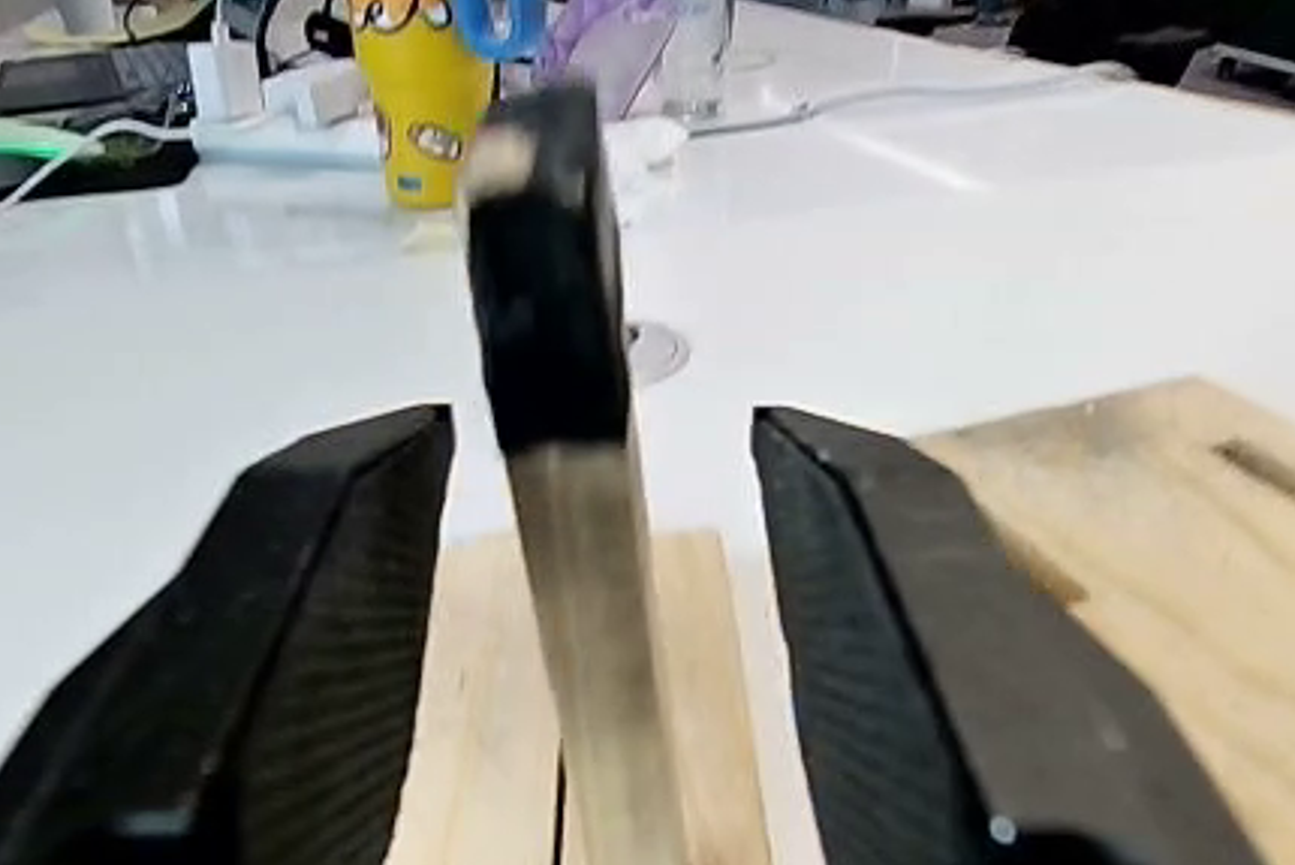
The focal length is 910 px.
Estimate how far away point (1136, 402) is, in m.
0.265
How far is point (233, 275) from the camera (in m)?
0.459
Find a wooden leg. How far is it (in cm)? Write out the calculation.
Position in the image: (585, 574)
Opposite edges: (525, 565), (647, 552)
Apparent size = sqrt((647 - 525)^2 + (565 - 552)^2) = 123 px
Physical size: about 1.1 cm
Depth = focal length * physical size / apparent size = 910 * 1.1 / 123 = 8.1 cm
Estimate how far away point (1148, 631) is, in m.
0.184
